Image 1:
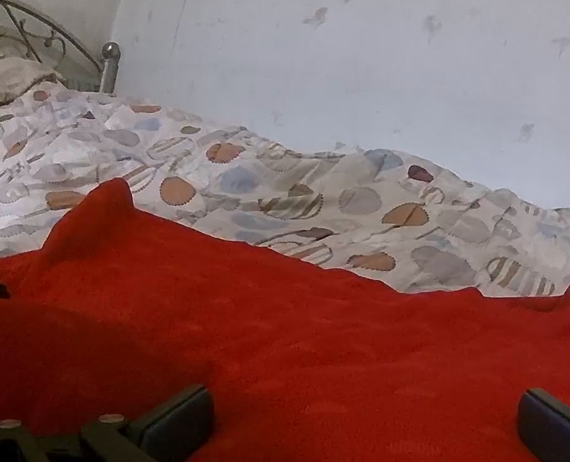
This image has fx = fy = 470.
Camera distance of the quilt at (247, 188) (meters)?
0.66m
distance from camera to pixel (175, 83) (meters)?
1.86m
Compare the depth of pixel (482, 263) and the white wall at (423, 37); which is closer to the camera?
pixel (482, 263)
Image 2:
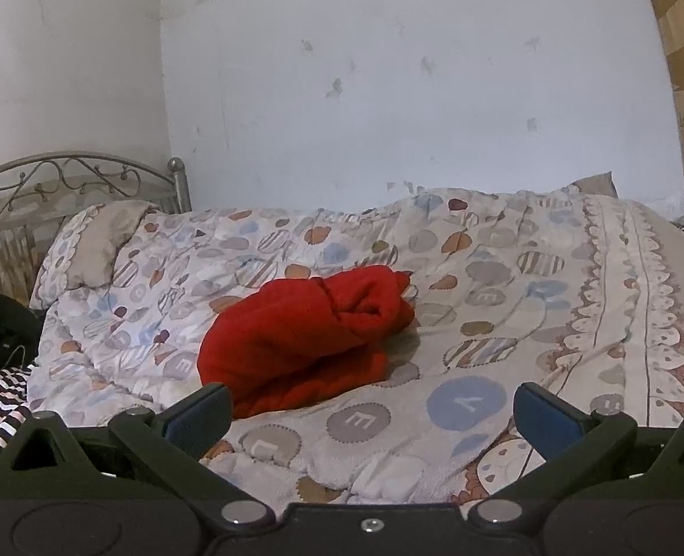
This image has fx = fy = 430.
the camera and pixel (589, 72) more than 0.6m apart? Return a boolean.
true
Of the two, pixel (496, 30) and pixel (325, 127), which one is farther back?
pixel (325, 127)
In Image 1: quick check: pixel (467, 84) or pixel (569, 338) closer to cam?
pixel (569, 338)
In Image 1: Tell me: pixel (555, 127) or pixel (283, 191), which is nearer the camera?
pixel (283, 191)
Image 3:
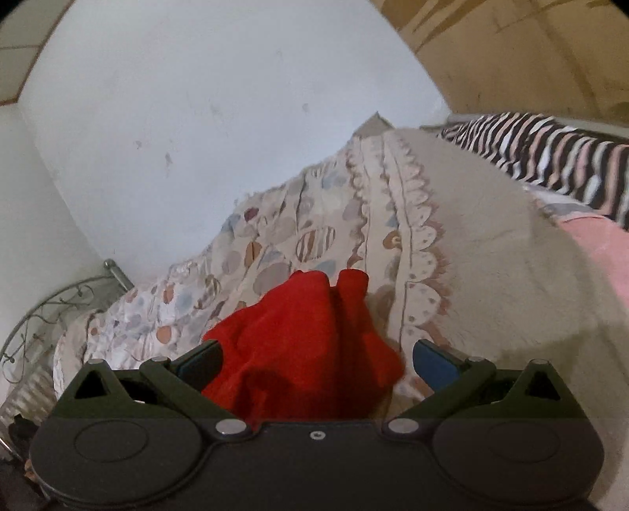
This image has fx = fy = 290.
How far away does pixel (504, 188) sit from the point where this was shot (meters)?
0.30m
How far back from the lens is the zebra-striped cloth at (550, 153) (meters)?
0.29m
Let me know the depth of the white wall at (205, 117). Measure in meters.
1.34m
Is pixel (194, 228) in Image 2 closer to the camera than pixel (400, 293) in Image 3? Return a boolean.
false
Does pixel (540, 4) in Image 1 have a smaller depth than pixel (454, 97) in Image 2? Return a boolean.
true
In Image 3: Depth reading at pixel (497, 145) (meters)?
0.42m
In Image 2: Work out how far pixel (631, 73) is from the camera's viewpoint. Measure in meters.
1.27m
